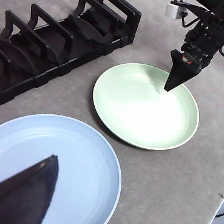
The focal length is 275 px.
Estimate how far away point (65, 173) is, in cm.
39.1
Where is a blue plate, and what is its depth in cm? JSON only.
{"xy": [77, 179], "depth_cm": 38.9}
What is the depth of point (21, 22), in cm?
45.3
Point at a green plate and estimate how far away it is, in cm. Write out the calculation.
Position in the image: (134, 107)
Edge pixels: (102, 73), (188, 140)
Apparent size = sqrt((188 - 102)**2 + (140 - 73)**2) = 109 px
Actual size ~ 20.2 cm
Distance = focal length * actual size / apparent size = 275 * 20.2 / 109 = 51.0 cm
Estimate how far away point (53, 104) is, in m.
0.463
